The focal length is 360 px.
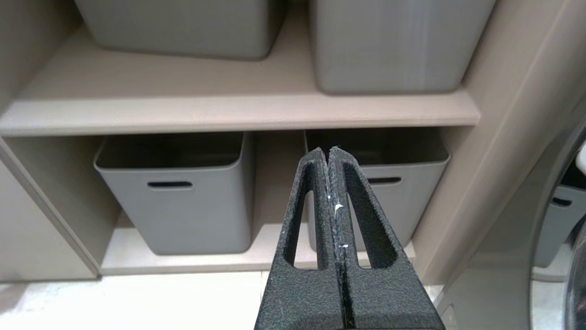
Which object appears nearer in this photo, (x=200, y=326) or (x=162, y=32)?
(x=162, y=32)

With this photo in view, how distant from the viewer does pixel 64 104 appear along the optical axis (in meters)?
0.548

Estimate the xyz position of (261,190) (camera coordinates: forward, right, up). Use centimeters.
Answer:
(94.7, -8.5, -6.7)

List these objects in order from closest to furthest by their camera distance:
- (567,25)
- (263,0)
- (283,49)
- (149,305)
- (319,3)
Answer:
(567,25)
(319,3)
(263,0)
(283,49)
(149,305)

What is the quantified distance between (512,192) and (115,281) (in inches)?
32.29

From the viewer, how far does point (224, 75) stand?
609 millimetres

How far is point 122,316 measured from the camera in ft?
2.472

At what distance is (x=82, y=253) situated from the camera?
0.729 m

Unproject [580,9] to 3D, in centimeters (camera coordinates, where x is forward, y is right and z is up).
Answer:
(37.0, 30.5, 16.5)

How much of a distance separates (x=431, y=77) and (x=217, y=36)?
0.356 meters

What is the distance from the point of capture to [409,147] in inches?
30.64

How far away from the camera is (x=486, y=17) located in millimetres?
475

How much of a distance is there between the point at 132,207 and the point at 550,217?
2.175ft

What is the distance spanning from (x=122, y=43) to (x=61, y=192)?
0.972ft

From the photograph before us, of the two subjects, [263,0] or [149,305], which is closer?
[263,0]

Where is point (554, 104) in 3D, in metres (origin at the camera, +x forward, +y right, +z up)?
(0.442, 0.331, 0.076)

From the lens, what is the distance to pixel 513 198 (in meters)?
0.490

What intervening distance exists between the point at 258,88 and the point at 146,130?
0.186 meters

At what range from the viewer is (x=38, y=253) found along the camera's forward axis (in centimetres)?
70.4

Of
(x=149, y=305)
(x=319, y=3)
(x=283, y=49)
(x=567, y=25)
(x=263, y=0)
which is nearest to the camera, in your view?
(x=567, y=25)

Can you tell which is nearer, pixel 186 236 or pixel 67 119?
pixel 67 119

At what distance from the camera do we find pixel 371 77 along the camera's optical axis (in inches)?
21.23

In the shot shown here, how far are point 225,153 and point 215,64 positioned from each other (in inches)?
13.41
